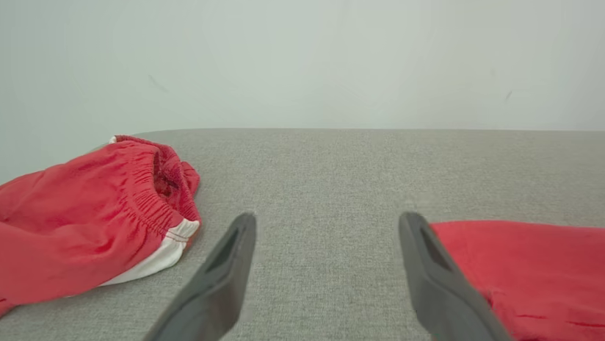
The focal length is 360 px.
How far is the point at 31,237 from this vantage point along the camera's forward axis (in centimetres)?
20.9

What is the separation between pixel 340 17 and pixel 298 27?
0.064 meters

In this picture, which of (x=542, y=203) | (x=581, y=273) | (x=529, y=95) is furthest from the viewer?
(x=529, y=95)

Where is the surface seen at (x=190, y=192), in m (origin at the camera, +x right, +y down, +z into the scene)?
(-0.089, 0.018, 0.290)

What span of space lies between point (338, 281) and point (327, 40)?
43.8 centimetres

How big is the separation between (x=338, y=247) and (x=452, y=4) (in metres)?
0.450

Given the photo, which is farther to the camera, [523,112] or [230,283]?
[523,112]

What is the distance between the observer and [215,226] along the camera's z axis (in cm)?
27.8

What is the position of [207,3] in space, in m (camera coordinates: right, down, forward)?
(-0.139, -0.244, 0.564)

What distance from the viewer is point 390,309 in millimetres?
201

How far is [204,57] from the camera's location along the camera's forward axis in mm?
599

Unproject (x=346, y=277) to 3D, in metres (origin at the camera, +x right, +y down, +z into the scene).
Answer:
(0.028, 0.068, 0.222)

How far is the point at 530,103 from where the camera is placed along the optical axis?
1.895 ft

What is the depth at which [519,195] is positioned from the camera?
28.5 centimetres

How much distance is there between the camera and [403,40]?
1.827 ft

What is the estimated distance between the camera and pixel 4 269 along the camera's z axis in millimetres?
208

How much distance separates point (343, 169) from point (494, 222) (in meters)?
0.141

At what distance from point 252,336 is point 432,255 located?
0.455 feet

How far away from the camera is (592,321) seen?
6.75 inches

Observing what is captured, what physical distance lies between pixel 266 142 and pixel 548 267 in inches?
11.79

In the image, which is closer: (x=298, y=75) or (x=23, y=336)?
(x=23, y=336)

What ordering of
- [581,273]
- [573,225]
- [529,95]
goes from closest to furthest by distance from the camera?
[581,273]
[573,225]
[529,95]
